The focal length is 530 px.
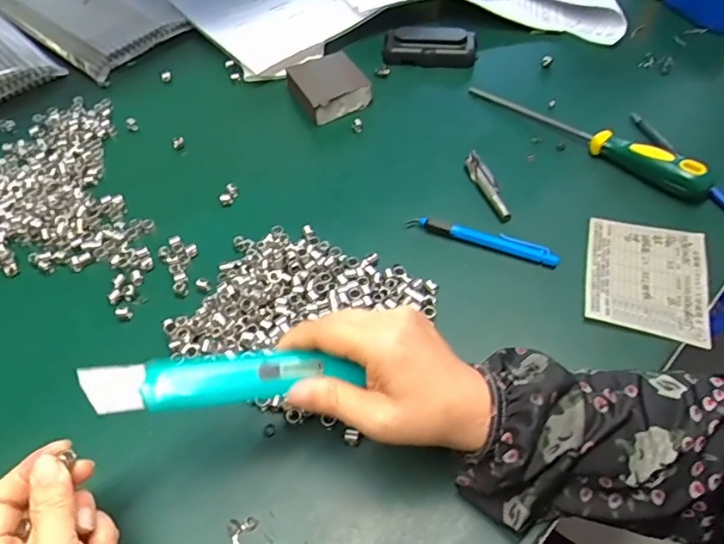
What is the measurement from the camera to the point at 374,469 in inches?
13.30

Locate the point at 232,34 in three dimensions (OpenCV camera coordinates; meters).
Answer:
(-0.164, -0.301, 0.671)

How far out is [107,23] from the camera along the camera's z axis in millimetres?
664

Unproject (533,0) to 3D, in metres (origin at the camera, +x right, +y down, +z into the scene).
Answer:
(0.225, -0.356, 0.695)

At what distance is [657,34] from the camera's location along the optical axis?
63.5 cm

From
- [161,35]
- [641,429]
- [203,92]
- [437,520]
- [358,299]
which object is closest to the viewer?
[641,429]

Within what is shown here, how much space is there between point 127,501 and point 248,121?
1.271ft

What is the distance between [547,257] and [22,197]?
474 mm

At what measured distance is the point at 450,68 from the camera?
2.042 ft

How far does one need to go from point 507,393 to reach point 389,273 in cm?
15.7

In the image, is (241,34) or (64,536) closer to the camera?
(64,536)

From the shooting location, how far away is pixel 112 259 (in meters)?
0.449

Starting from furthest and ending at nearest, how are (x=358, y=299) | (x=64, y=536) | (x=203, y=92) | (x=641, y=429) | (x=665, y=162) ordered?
1. (x=203, y=92)
2. (x=665, y=162)
3. (x=358, y=299)
4. (x=641, y=429)
5. (x=64, y=536)

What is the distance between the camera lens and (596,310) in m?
0.401

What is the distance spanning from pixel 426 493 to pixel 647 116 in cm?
61.3

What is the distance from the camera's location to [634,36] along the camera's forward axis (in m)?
0.630

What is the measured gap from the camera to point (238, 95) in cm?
59.4

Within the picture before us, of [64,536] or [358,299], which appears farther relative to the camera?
[358,299]

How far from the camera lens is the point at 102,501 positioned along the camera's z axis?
33.7cm

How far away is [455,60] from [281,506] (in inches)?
20.08

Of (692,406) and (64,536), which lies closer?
(64,536)

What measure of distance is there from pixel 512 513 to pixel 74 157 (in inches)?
19.86

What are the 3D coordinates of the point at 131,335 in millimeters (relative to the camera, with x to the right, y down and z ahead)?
(-181, 50, 416)
